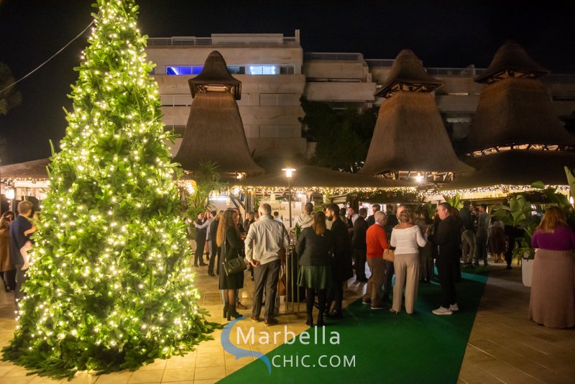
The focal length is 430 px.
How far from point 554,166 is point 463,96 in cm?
2049

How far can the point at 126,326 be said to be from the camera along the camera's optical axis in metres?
4.87

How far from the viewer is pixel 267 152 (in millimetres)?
33688

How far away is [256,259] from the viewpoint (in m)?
6.50

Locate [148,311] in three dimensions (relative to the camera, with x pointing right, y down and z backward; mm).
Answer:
(-1606, 1373, -5008)

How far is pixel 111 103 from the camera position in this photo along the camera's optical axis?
5.16 metres

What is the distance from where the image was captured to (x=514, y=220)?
894cm

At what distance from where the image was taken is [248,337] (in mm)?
5781

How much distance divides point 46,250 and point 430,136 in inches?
803

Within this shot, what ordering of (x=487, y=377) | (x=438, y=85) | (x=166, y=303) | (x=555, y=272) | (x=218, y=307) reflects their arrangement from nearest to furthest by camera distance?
(x=487, y=377) < (x=166, y=303) < (x=555, y=272) < (x=218, y=307) < (x=438, y=85)

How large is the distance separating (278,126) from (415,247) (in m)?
28.4

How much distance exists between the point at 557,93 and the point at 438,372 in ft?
136

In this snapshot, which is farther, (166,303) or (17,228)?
(17,228)

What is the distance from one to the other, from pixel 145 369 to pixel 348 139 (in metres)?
25.5

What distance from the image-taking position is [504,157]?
62.8 feet

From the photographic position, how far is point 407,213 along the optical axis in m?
7.11

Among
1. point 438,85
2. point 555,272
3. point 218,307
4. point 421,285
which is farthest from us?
point 438,85

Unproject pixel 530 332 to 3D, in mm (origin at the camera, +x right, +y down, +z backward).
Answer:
(3370, 1946, -6008)

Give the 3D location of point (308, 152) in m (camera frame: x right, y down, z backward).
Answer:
(1.68, -3.16, -34.31)

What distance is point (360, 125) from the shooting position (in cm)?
3127

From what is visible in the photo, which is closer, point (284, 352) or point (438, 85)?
point (284, 352)

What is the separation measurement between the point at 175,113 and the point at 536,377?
32864 millimetres

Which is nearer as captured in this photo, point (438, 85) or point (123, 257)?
point (123, 257)
